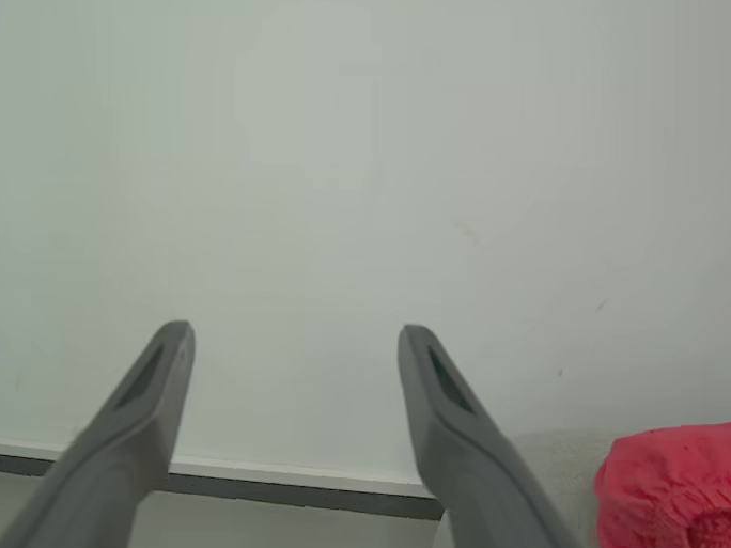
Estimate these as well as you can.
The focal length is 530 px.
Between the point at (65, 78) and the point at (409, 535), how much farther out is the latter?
About 15.9 cm.
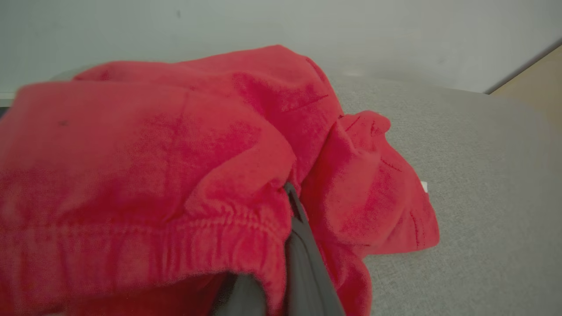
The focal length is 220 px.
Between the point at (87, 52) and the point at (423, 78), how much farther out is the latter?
About 19.7 cm.
